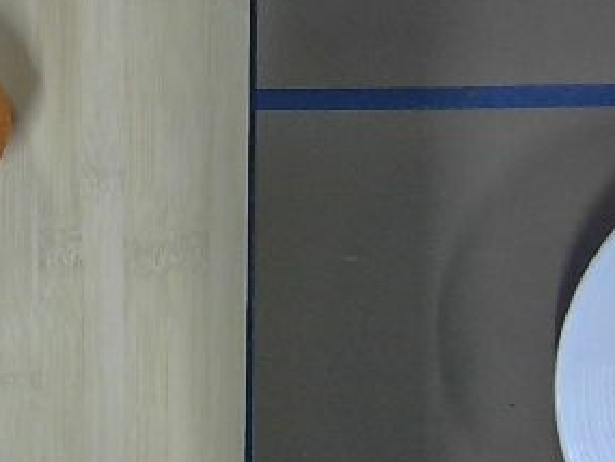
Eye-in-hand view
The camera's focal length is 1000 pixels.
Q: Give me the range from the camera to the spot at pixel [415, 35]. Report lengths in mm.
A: ~449 mm
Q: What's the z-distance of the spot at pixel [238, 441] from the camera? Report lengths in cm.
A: ~47.4 cm
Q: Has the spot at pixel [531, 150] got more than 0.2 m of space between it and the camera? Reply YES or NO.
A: YES
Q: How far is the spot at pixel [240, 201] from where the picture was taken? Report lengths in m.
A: ~0.445 m
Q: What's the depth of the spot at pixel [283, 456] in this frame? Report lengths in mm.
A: ~493 mm
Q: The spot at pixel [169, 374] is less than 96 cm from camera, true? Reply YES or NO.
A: YES
